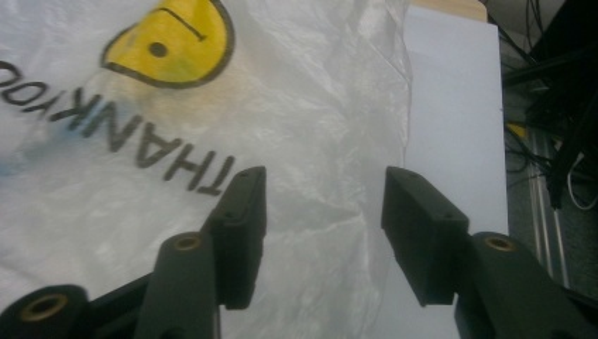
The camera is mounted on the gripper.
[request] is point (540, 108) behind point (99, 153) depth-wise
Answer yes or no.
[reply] yes
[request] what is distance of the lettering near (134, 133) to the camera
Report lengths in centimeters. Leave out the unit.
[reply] 20.8
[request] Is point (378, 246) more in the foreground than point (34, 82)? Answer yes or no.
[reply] yes
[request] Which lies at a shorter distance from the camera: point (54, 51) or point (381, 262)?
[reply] point (381, 262)
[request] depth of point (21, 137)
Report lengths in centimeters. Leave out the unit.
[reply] 20.1
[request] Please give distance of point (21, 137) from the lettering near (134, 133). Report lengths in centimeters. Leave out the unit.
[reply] 7.2
